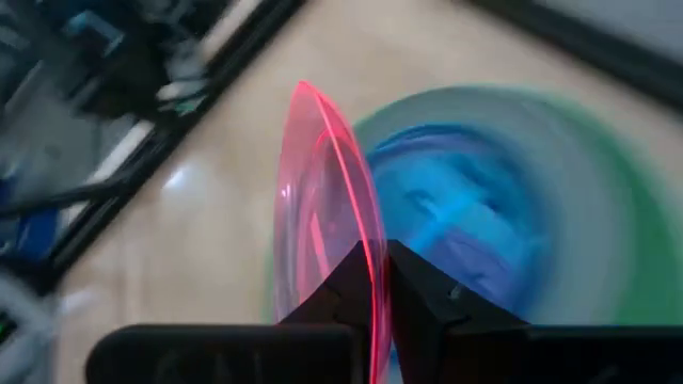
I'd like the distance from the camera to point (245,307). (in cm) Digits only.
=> 33.6
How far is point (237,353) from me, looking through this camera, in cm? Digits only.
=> 3.5
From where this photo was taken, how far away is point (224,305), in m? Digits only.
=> 0.354
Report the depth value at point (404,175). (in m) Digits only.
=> 0.248
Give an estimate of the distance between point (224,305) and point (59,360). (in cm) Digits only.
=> 37.6
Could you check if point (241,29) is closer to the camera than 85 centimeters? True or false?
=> True
